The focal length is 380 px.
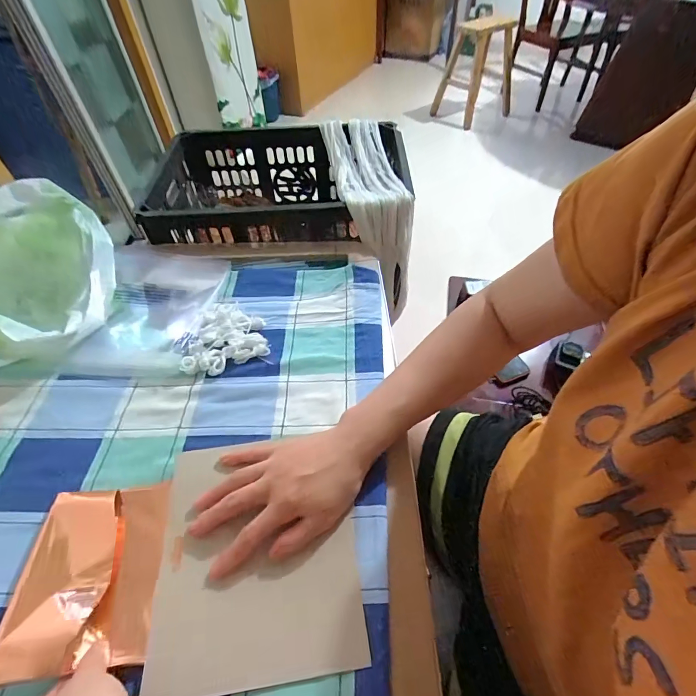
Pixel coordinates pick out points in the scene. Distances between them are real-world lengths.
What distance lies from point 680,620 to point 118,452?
449mm

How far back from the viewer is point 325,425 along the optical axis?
40.1 centimetres

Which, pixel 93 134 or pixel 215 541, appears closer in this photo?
pixel 215 541

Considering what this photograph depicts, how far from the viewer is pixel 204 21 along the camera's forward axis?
190.7cm

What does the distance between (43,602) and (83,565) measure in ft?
0.102

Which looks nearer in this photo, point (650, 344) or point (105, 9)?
point (650, 344)

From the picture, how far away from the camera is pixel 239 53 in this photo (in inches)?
90.90

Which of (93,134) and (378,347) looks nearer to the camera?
(378,347)

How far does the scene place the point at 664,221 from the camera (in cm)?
22.2

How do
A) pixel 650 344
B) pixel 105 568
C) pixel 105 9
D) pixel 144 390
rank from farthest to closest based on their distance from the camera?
pixel 105 9 → pixel 144 390 → pixel 105 568 → pixel 650 344

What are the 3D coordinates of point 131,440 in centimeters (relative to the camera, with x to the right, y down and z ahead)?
(-22.6, 9.7, 39.8)

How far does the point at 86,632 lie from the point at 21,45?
2.068 metres

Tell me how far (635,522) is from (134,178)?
9.017 ft

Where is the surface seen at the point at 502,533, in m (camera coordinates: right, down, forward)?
(0.154, 0.186, 0.381)

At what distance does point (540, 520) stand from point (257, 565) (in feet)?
0.773

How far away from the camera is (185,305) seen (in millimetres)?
537

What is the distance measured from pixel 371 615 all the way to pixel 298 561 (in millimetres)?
70

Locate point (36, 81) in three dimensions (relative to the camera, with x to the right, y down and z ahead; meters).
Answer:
(-1.242, -1.062, 1.521)

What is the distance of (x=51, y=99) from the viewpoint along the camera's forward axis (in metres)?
1.582

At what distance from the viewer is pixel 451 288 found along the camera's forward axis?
101.2cm

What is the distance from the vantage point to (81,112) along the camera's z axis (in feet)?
5.386

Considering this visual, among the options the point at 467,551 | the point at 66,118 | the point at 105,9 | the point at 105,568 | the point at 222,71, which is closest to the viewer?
the point at 105,568

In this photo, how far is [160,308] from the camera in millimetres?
540
